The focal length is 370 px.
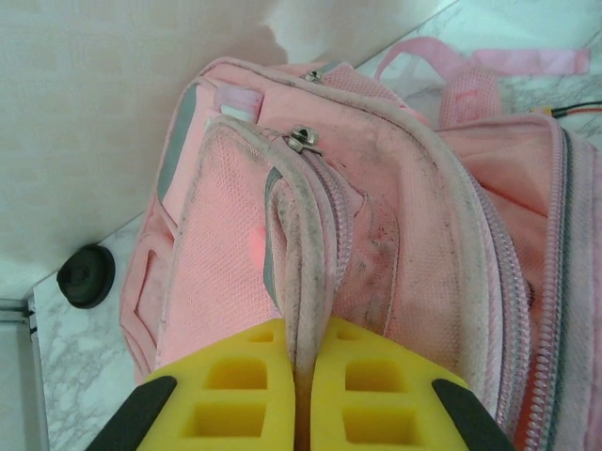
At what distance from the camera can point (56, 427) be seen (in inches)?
18.60

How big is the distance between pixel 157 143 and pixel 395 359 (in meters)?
0.403

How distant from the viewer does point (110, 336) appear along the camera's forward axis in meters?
0.477

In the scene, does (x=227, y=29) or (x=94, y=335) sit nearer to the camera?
(x=227, y=29)

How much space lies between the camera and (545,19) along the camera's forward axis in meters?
0.368

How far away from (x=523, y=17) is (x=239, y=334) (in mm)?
452

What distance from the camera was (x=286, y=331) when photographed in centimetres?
8.0

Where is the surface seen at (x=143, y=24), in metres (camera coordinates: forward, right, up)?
(0.293, -0.126, 0.160)

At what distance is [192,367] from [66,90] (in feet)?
1.110

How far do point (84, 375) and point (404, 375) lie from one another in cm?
53.9

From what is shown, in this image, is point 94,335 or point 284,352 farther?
point 94,335

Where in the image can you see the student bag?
(404, 216)

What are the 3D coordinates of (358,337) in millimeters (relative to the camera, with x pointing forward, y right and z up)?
(79, 13, -24)

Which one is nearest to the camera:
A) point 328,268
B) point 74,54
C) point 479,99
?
point 328,268

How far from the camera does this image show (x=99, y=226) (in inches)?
19.71

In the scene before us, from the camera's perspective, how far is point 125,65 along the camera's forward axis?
317mm

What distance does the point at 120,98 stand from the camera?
1.126 ft

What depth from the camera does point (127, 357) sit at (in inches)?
18.03
